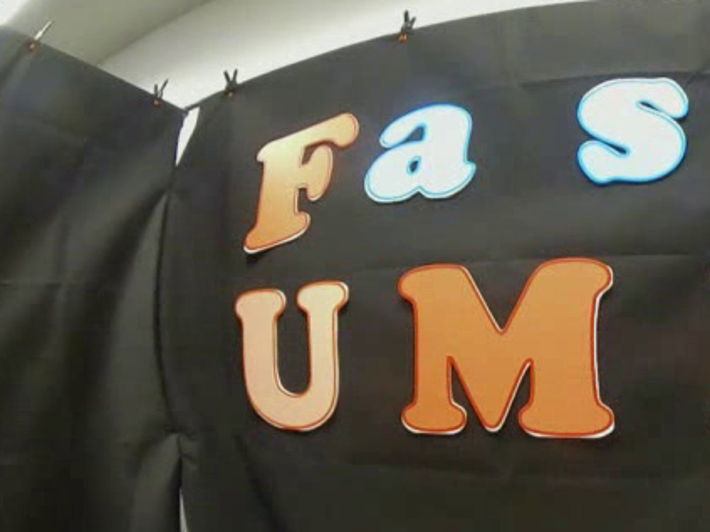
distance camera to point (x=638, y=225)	75.4 cm
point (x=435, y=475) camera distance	84.1 cm
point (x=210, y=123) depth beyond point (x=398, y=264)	31.8 cm
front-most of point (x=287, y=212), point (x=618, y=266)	point (x=618, y=266)
